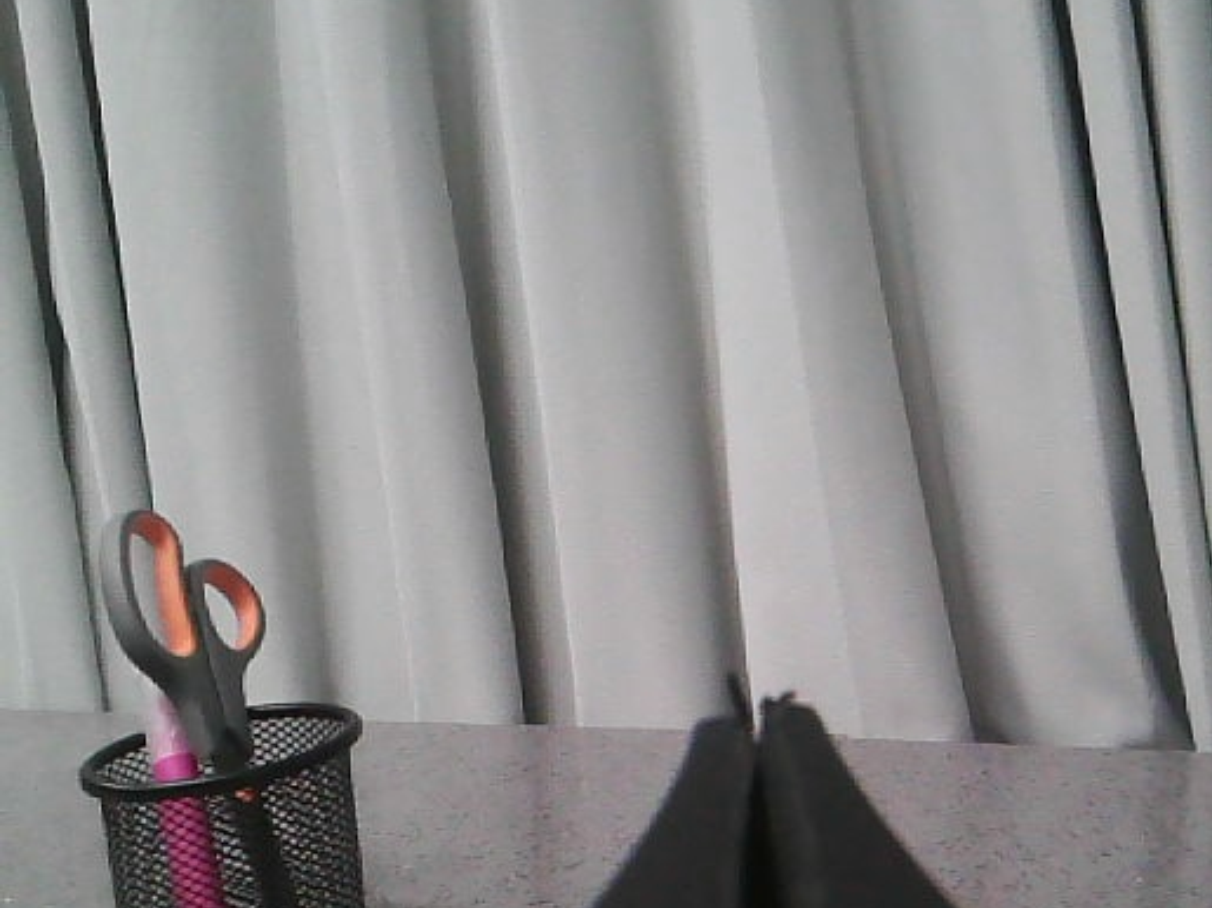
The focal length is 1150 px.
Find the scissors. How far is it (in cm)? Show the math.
Position in the image: (196, 666)
Edges: (119, 519), (244, 698)
Size in pixels = sqrt((244 - 119)^2 + (698 - 519)^2) = 218 px
True size ≈ 8.1 cm
Depth = focal length * true size / size in pixels = 1150 * 8.1 / 218 = 42.7 cm
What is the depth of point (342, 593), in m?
0.815
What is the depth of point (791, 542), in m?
0.667
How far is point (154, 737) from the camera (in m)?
0.421
